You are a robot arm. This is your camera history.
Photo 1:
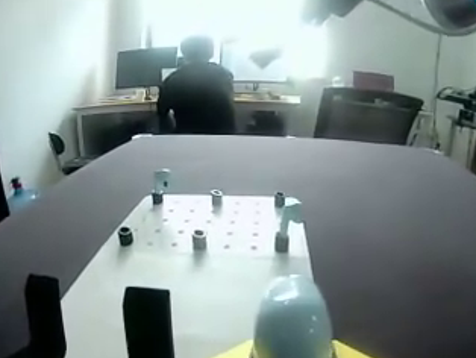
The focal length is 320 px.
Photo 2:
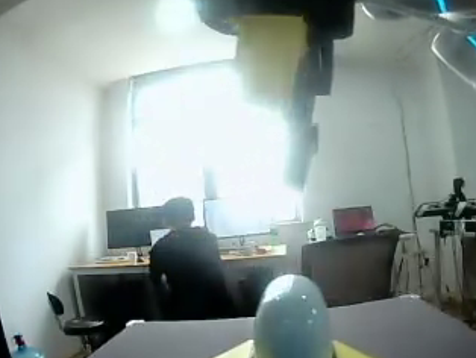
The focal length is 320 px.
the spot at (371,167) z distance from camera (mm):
2686
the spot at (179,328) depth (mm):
631
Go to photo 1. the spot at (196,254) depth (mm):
220
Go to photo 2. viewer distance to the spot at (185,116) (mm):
2989
